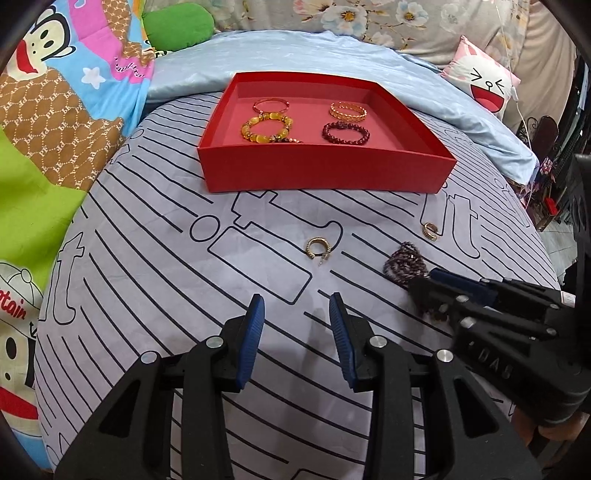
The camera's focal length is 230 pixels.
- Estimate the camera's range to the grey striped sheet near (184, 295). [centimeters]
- 14 cm
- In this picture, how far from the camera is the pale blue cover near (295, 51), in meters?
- 0.47 m
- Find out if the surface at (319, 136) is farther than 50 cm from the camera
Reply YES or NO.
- NO
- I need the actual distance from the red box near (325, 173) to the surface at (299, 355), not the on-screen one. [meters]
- 0.14 m
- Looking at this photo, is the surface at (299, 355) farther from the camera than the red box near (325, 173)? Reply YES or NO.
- NO
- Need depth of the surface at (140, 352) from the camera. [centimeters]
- 11 cm
